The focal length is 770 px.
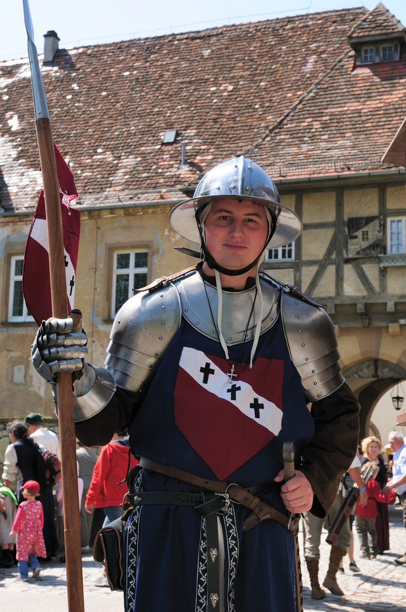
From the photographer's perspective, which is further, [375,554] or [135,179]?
[135,179]

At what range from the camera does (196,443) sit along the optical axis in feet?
7.97

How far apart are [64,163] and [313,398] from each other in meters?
1.25

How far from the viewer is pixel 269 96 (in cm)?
1864

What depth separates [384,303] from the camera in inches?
579

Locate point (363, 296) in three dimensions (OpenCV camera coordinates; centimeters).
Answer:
(307, -19, 1480)

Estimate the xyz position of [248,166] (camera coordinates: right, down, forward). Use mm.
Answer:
(165, -503, 2791)

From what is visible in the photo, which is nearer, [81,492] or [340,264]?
[81,492]

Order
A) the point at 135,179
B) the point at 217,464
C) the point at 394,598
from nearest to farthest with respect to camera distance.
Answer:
the point at 217,464 < the point at 394,598 < the point at 135,179

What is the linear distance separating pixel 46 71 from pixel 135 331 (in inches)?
846

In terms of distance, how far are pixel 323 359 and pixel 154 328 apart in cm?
61

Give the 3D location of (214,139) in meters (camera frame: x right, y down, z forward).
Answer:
(0.27, -3.90, 18.12)

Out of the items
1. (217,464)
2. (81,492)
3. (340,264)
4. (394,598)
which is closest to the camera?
(217,464)

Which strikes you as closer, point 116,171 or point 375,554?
point 375,554

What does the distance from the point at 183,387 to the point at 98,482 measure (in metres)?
5.19

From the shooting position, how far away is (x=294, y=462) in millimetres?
2670

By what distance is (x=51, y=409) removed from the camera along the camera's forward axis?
56.8 feet

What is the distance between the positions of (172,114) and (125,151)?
1613 mm

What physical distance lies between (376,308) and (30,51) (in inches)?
510

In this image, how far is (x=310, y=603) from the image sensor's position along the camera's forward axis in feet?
22.6

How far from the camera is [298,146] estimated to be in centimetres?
1603

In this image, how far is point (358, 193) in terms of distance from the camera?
15289mm

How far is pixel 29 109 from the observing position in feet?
69.8
